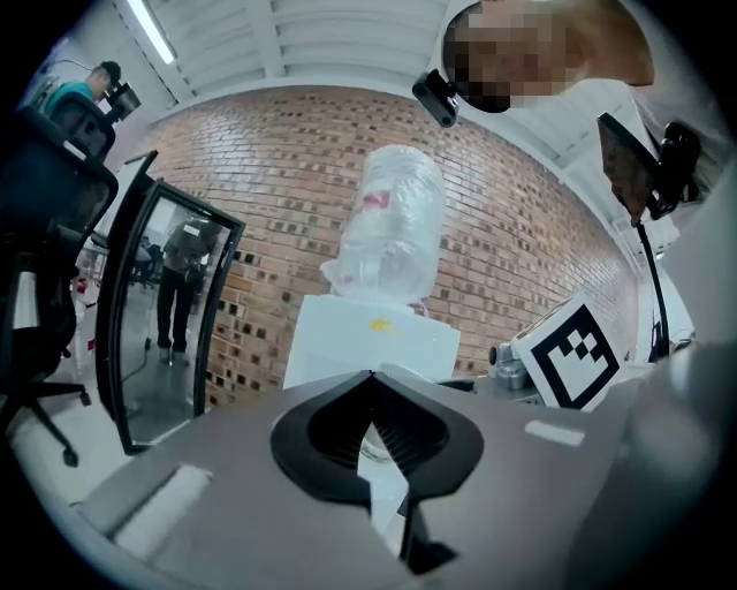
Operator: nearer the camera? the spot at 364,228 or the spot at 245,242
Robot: The spot at 364,228
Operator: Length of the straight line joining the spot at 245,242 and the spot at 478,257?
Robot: 1.104 metres
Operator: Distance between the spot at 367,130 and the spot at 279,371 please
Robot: 1.337 metres
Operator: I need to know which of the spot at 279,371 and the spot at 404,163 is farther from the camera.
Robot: The spot at 279,371
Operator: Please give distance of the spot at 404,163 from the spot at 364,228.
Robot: 0.211 metres
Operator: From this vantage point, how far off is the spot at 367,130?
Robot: 0.798 metres
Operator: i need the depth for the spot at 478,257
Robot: 0.766 metres
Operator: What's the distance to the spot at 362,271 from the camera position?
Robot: 0.358 metres
